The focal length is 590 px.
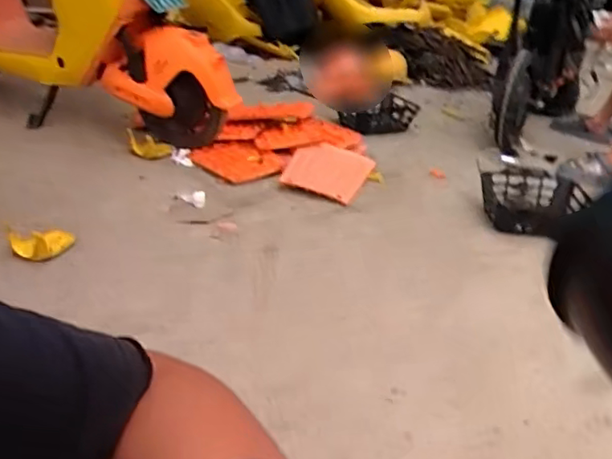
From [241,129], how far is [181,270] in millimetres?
754

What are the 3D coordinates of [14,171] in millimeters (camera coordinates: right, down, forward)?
(-870, -174, 1770)

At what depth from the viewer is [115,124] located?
6.646ft

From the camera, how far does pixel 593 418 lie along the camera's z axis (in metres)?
1.13

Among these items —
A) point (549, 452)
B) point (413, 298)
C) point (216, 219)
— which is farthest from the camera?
point (216, 219)

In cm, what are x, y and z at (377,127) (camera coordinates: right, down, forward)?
(28.9, -41.3, 240.7)

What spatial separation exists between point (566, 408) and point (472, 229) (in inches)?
29.19

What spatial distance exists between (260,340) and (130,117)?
45.16 inches

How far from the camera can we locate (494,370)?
1.23m

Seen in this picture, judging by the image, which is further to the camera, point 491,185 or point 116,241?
point 491,185

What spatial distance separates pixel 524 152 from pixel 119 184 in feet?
5.11

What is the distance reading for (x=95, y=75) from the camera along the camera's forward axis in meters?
1.90

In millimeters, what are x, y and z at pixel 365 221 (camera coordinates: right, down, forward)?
(177, -25, 1753)

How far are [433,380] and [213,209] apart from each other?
0.78 meters

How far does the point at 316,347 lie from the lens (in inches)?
47.58

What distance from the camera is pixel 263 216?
1.60 metres

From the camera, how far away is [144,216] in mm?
1609

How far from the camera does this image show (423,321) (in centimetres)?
136.9

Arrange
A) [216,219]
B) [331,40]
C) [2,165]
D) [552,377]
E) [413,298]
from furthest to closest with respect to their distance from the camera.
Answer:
[331,40], [2,165], [216,219], [413,298], [552,377]

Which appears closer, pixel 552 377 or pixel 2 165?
pixel 552 377

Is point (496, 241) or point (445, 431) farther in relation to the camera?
point (496, 241)

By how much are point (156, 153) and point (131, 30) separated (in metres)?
0.39

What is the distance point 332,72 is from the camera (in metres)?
2.44
